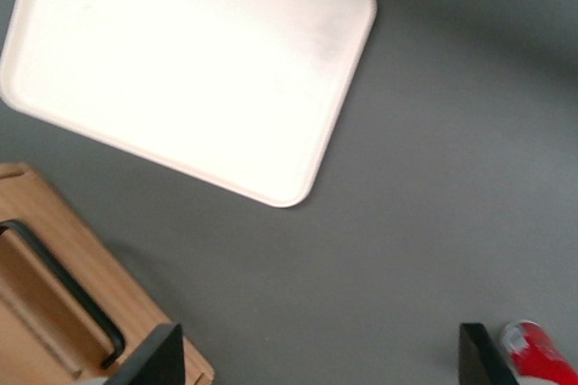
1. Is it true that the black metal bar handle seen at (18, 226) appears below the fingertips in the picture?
no
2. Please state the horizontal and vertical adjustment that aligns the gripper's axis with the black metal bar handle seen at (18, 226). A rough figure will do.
292 mm to the left and 32 mm down
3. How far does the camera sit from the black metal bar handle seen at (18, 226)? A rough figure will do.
427 mm
